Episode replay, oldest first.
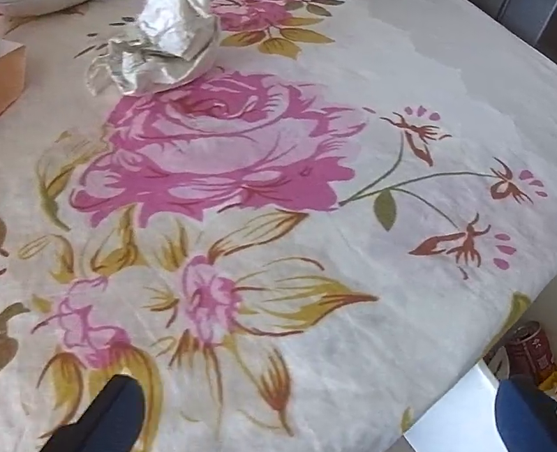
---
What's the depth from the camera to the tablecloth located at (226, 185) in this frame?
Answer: ~23.0 centimeters
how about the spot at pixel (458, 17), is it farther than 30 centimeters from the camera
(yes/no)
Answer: Yes
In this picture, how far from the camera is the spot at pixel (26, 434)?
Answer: ~15.1 centimeters
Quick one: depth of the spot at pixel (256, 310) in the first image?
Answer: ~19.3 centimeters
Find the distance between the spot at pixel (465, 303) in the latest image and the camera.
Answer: ~19.9 centimeters
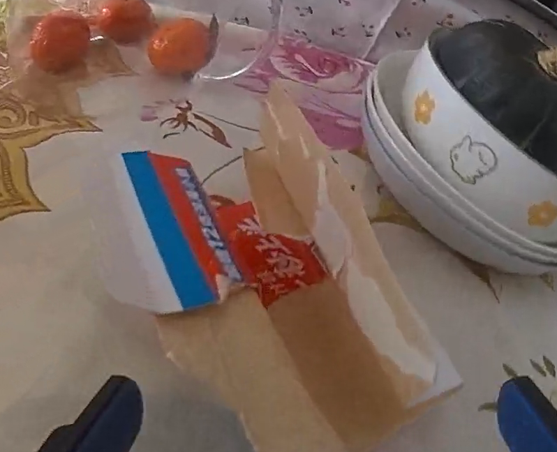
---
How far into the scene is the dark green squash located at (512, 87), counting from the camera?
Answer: ~17.5 centimeters
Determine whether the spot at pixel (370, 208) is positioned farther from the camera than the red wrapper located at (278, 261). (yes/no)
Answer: Yes
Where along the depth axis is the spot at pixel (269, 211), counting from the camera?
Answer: ~15.8 centimeters
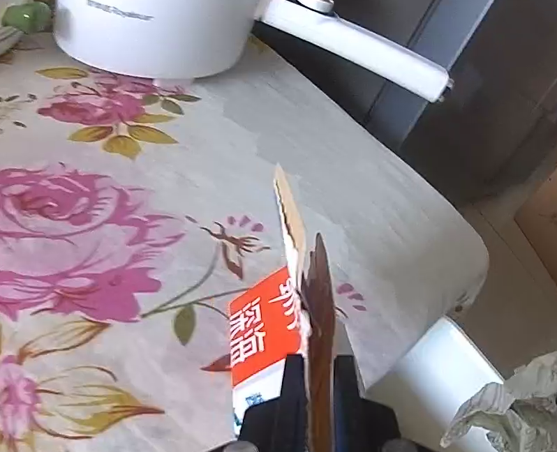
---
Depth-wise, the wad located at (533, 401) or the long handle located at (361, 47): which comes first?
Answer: The wad
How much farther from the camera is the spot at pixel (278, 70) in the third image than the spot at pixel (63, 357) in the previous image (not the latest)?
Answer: 35.7 centimeters
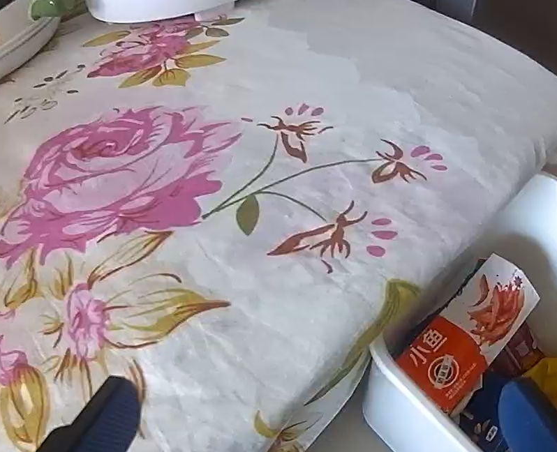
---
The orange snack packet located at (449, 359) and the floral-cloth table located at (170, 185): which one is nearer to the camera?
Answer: The floral-cloth table
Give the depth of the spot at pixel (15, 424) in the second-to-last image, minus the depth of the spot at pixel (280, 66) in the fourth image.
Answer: -15.8 centimeters
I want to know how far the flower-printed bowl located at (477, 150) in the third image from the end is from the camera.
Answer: ~18.2 centimeters
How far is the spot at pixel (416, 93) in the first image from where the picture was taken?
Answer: ~29.0 centimeters
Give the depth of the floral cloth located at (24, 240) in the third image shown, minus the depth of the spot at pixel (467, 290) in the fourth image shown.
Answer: -9.1 centimeters
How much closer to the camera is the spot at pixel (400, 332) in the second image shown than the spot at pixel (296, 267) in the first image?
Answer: 10.2 centimeters
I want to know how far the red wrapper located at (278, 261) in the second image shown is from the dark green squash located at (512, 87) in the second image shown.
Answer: ~13.8 centimeters
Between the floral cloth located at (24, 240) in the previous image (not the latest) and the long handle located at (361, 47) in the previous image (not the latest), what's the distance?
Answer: ~33.7 centimeters
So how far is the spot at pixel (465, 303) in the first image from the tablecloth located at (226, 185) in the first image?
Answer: ~13.9 centimeters
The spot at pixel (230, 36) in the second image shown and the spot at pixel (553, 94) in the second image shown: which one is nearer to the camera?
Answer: The spot at pixel (553, 94) in the second image shown
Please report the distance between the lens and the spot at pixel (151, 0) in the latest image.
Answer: ~34.8 centimeters
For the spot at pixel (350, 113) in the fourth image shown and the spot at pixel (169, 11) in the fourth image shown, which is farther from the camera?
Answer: The spot at pixel (169, 11) in the fourth image shown
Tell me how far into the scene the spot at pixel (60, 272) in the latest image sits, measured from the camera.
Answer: ~22.4 centimeters
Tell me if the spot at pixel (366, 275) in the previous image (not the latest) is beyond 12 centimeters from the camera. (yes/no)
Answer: Yes
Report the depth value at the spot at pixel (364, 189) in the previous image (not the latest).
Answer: ~38.0 centimeters
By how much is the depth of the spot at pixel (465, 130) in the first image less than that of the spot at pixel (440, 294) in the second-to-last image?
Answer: 4.6 centimeters
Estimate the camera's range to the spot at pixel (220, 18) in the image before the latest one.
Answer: ~35.8 centimeters
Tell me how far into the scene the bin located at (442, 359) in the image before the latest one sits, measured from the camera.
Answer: ~37.9 centimeters
